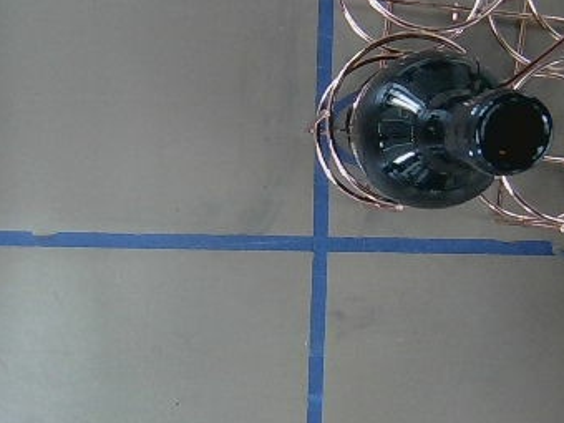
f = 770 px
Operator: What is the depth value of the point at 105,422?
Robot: 50.4 cm.
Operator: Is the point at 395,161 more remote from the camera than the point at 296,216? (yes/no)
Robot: No.
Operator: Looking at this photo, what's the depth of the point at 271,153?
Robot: 50.9 cm.
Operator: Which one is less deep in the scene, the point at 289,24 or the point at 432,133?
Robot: The point at 432,133.
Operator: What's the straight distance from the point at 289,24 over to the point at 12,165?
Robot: 20.1 cm.
